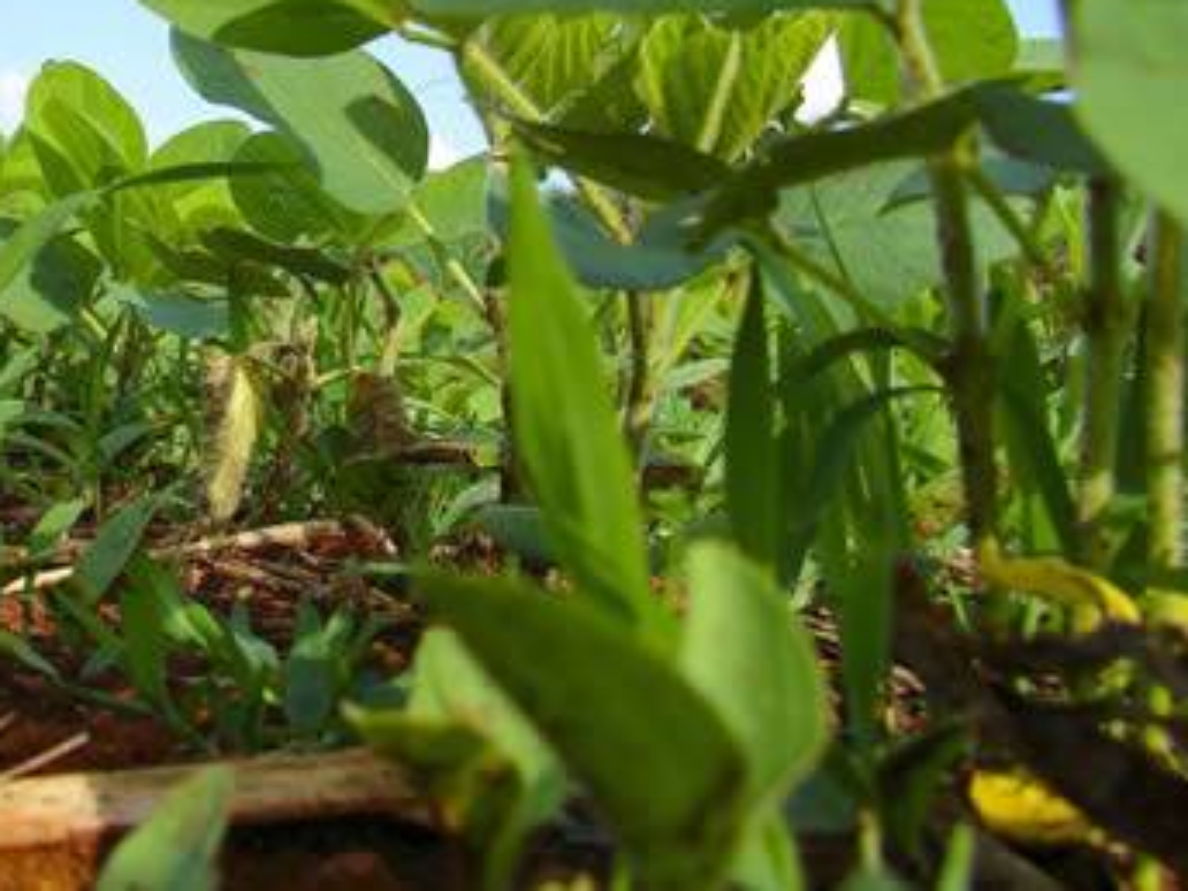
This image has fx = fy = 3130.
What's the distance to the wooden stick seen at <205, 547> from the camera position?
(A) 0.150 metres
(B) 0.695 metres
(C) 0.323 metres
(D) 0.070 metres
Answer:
B
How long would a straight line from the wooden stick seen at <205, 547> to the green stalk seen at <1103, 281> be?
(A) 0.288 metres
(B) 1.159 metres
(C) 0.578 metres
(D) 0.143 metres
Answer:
A
